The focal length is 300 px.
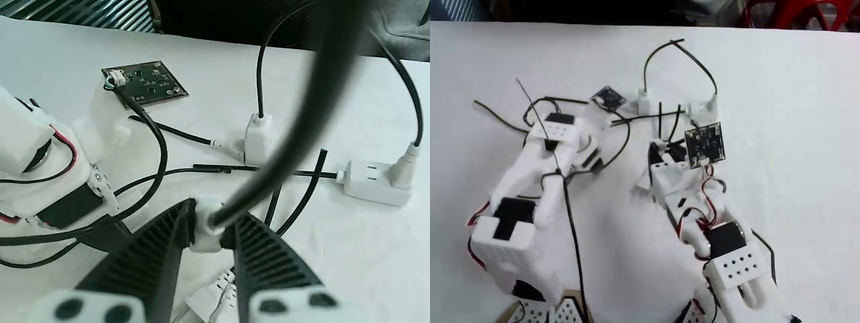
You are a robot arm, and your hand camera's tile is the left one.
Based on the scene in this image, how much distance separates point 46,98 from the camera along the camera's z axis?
16.12 inches

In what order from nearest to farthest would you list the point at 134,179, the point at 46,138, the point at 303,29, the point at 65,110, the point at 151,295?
the point at 151,295, the point at 46,138, the point at 134,179, the point at 65,110, the point at 303,29

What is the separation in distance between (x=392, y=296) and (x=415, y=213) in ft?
0.240

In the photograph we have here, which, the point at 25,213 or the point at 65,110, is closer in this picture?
the point at 25,213

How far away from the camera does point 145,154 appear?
12.75 inches

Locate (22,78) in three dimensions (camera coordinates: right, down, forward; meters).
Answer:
(-0.275, -0.116, 0.448)

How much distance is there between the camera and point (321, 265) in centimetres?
22.8

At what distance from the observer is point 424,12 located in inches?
17.52

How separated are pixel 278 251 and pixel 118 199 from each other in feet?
0.731

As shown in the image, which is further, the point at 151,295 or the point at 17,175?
the point at 17,175

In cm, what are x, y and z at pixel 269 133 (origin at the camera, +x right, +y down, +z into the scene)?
(4.9, -2.0, 25.8)

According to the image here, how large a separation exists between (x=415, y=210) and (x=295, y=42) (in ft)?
1.022

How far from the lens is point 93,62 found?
17.77 inches

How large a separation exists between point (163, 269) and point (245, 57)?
1.199 feet

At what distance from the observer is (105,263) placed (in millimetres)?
89

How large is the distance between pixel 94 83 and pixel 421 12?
480 mm

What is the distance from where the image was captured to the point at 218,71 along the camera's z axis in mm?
400

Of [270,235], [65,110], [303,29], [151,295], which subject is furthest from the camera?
[303,29]

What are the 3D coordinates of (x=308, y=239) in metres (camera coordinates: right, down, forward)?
(0.077, 0.065, 0.242)

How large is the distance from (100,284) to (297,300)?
0.050 metres

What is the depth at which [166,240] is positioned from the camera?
102 millimetres

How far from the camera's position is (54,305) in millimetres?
70

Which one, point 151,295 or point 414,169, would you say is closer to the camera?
point 151,295
